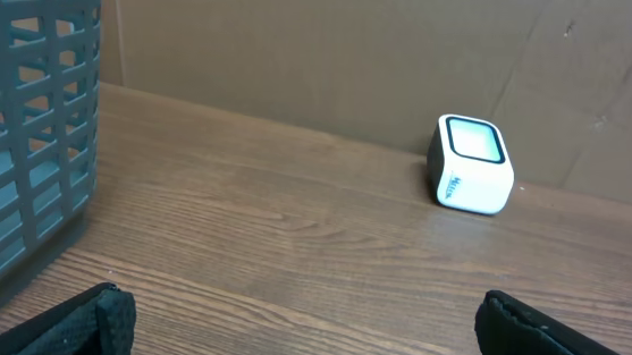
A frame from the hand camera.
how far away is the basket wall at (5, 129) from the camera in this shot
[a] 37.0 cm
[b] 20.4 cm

b

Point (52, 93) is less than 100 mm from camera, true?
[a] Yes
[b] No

b

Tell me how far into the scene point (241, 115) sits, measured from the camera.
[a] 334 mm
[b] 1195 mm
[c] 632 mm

c

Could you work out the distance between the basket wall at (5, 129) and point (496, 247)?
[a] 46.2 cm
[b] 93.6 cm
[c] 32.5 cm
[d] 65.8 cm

a

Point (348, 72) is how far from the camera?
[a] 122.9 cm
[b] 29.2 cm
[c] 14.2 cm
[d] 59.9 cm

d

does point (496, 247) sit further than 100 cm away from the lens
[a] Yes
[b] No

b

